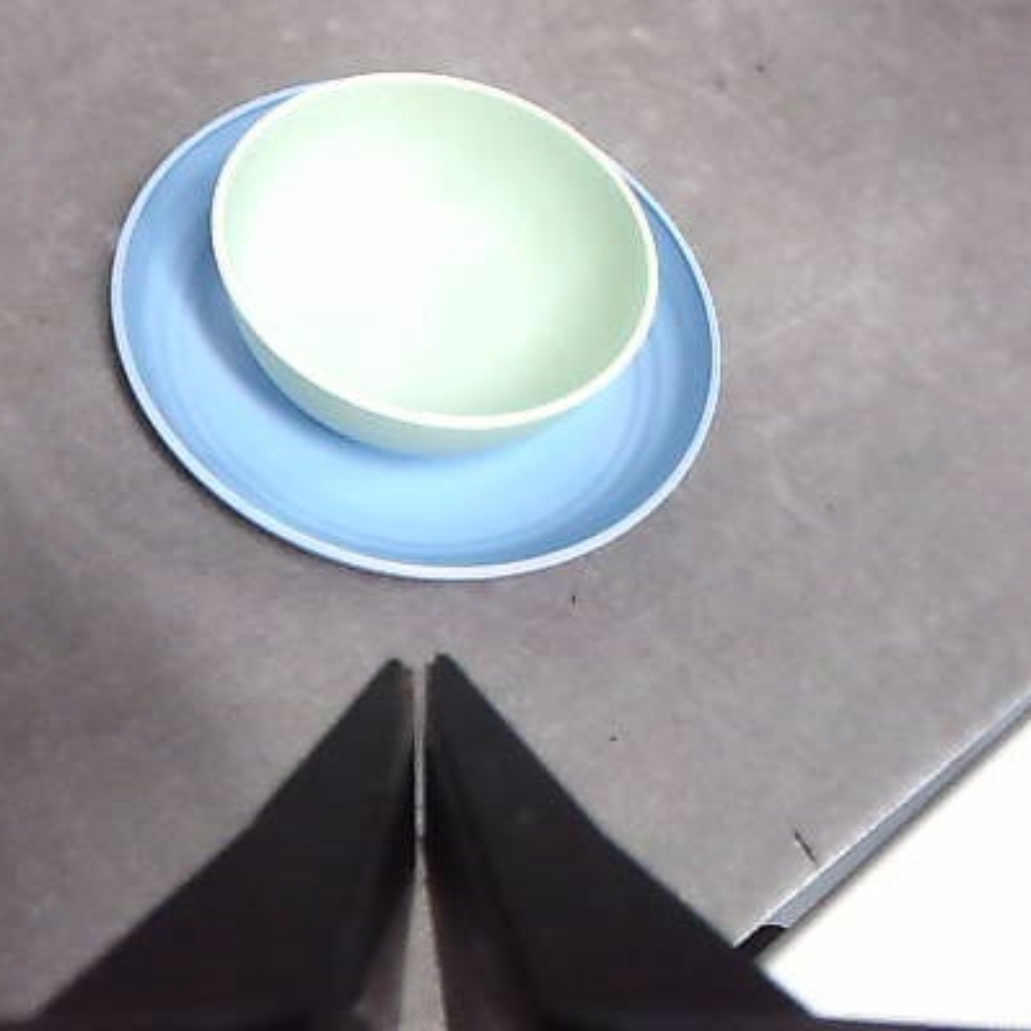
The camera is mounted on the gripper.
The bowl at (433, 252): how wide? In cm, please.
13.6 centimeters
